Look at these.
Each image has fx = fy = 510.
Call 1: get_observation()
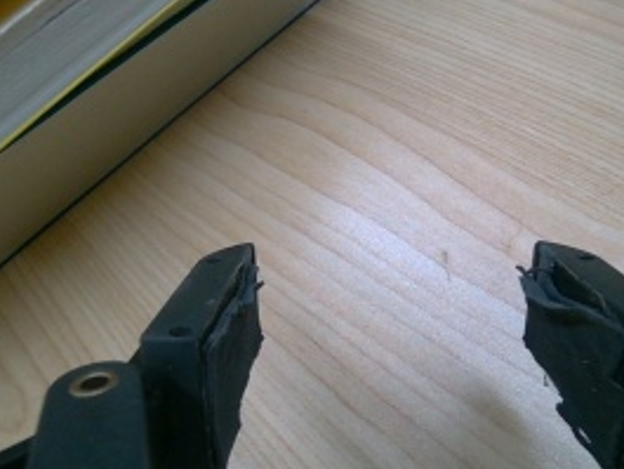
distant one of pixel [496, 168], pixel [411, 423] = Pixel [496, 168].
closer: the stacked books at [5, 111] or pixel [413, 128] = The stacked books at [5, 111].
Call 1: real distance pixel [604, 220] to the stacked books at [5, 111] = 148 mm.
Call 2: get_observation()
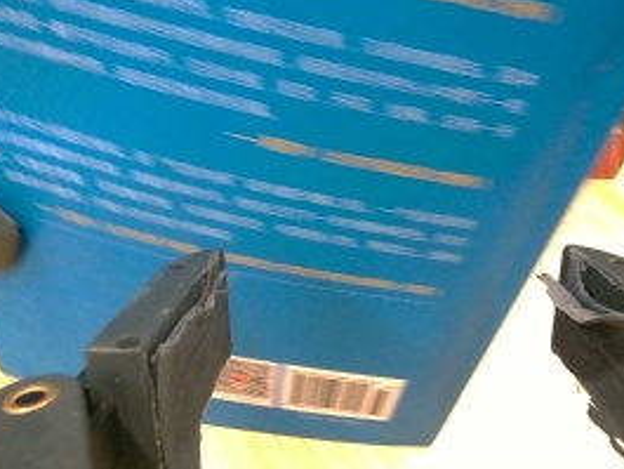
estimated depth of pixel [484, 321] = 149 mm.
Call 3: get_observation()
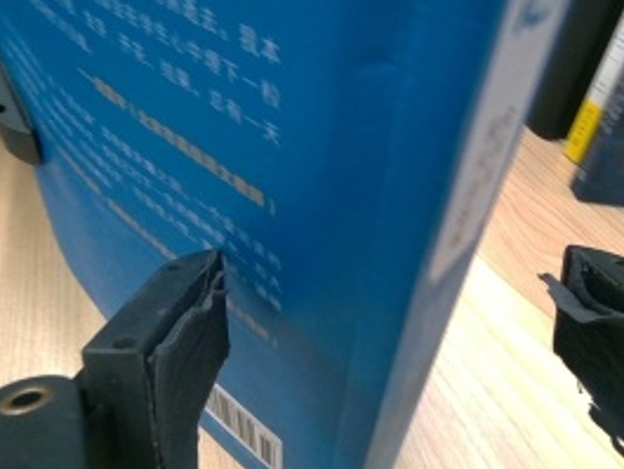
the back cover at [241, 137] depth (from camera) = 95 mm.
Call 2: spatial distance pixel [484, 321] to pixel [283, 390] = 73 mm.
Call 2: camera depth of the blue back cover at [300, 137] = 119 mm.
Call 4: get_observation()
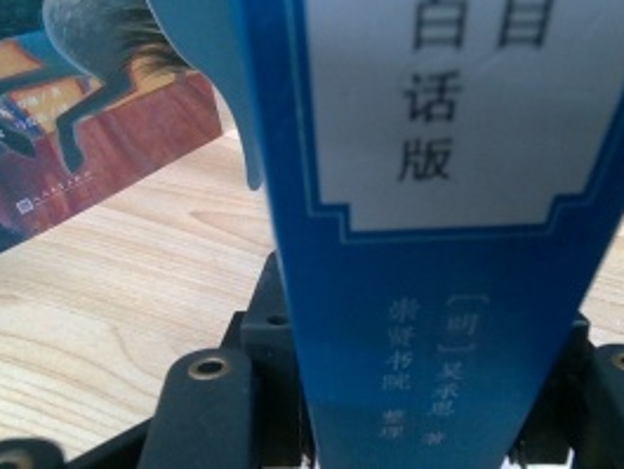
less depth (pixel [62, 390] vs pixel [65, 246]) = Pixel [62, 390].
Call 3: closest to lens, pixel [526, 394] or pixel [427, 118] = Pixel [427, 118].
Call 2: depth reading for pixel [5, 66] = 120 mm.
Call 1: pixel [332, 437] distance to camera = 116 mm.
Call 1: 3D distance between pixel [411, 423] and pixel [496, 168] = 81 mm.
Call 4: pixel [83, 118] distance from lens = 217 mm.
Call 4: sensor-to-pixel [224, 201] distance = 230 mm.
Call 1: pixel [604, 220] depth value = 137 mm.
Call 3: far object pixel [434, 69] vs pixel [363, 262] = Pixel [363, 262].
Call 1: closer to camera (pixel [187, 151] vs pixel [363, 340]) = Pixel [363, 340].
